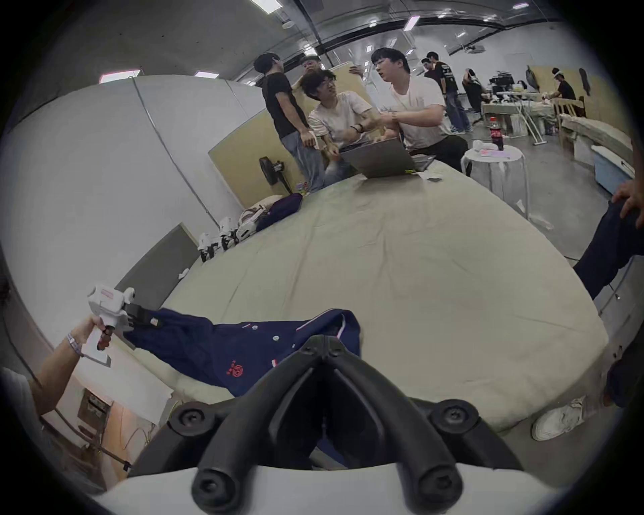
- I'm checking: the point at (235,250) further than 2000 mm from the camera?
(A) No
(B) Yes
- A
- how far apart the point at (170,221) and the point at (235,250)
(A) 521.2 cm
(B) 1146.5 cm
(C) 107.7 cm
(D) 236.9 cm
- C
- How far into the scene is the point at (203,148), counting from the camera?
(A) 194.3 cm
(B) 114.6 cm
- A
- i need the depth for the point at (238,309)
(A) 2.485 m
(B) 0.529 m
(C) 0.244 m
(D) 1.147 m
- B
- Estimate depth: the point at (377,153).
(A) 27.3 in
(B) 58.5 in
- A
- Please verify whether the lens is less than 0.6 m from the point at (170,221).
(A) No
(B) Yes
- A
